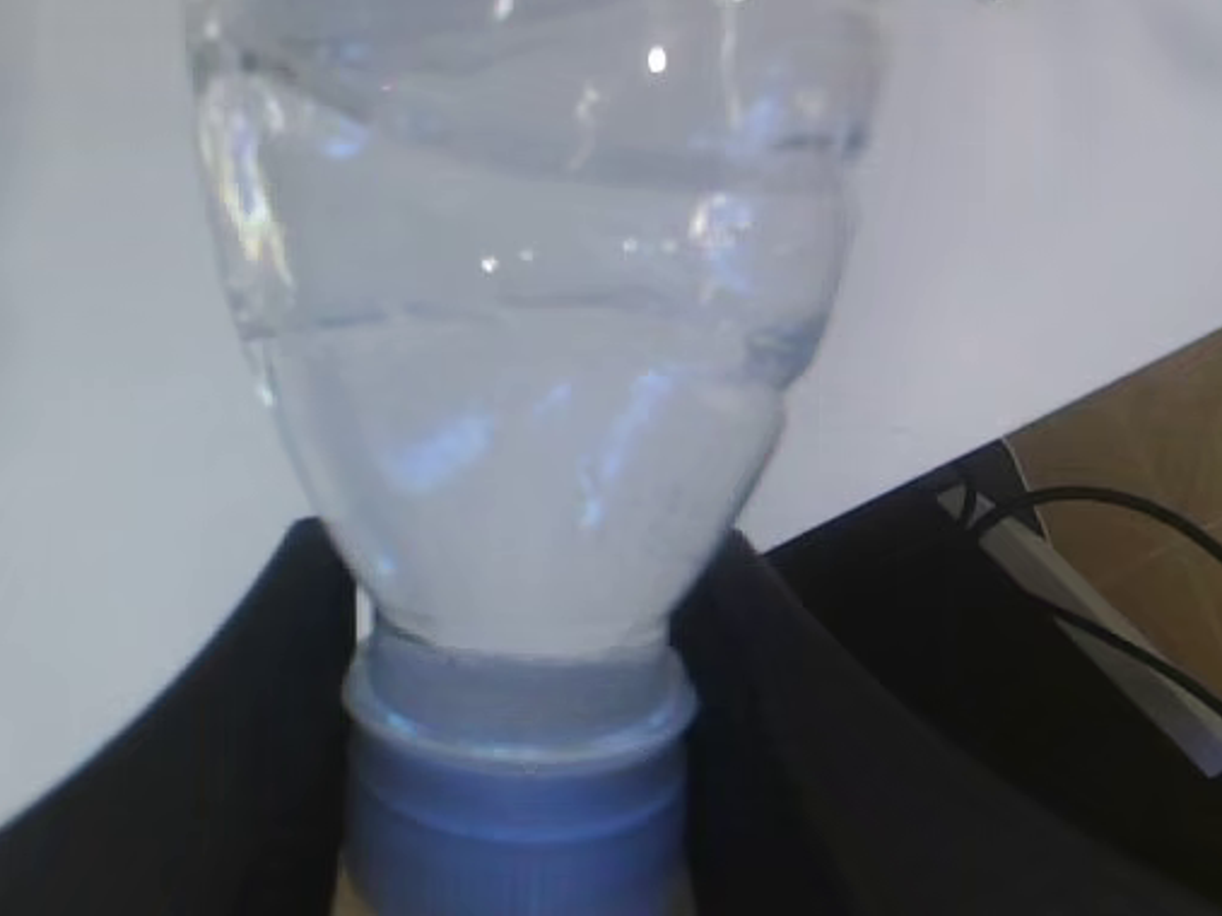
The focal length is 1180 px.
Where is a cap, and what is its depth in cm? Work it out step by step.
Location: (519, 784)
Endpoints: (351, 821), (680, 836)
Apparent size = √((680 − 351)² + (836 − 821)²) = 329 px
Physical size ≈ 2.7 cm
Distance = focal length × physical size / apparent size = 1180 × 2.7 / 329 = 9.7 cm
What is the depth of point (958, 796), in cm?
7.3
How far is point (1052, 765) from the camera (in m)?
0.573
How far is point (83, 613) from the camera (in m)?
0.354
